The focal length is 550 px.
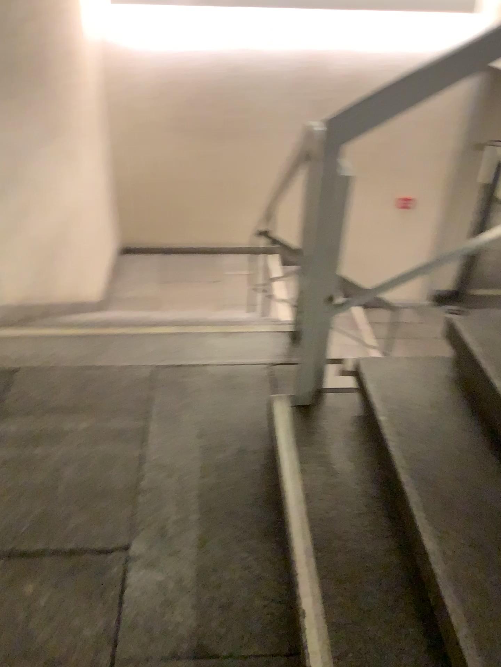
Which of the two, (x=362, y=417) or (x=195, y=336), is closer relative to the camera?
(x=362, y=417)

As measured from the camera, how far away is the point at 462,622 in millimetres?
1121

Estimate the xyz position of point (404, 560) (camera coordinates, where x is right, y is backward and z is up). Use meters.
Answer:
(0.39, -1.39, -0.59)

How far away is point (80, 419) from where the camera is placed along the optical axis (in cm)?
205

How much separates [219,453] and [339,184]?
997 mm

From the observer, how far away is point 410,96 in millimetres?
1354

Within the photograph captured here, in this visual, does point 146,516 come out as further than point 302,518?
Yes

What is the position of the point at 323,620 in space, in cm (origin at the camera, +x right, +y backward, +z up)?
(17, -128, -69)

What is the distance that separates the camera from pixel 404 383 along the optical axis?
1763 mm

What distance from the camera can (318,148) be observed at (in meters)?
1.43

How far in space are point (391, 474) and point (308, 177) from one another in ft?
2.74

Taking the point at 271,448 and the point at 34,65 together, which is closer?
the point at 271,448

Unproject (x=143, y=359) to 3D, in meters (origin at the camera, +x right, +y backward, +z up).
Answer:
(-0.46, -2.37, -0.14)

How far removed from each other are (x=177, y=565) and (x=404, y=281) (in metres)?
1.07

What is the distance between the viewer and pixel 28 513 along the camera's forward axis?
170 centimetres

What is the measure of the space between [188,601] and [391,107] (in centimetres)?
139

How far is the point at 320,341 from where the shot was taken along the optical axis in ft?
6.12

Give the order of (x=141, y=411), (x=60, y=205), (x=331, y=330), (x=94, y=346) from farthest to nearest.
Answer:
1. (x=60, y=205)
2. (x=94, y=346)
3. (x=141, y=411)
4. (x=331, y=330)

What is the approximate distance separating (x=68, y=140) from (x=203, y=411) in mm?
2528

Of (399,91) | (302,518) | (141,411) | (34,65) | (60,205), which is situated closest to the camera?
(399,91)

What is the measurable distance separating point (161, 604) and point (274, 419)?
640 mm

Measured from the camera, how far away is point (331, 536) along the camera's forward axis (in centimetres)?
146

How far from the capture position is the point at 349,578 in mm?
1364
